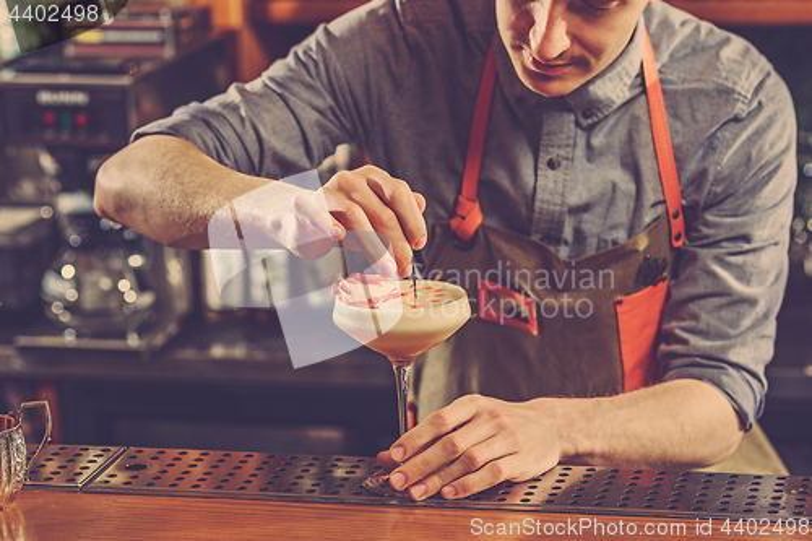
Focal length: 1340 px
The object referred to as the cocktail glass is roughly 0.18 m long.
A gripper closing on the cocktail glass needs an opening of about 0.09 m.
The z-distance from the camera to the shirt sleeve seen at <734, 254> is 1.28 m.
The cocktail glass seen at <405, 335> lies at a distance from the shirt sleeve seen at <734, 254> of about 0.36 m.
